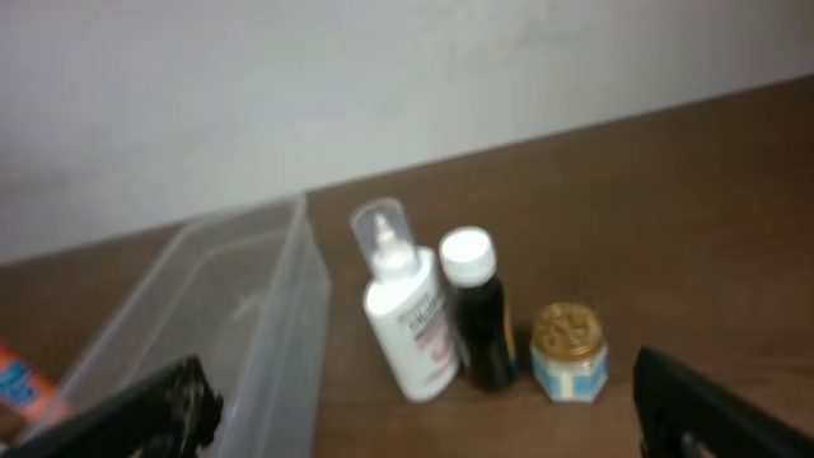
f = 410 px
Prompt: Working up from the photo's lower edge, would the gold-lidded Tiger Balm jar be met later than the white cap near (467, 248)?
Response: no

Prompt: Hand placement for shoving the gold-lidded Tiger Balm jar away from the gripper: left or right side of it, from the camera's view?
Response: left

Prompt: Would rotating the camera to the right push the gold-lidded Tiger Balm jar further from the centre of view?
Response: no

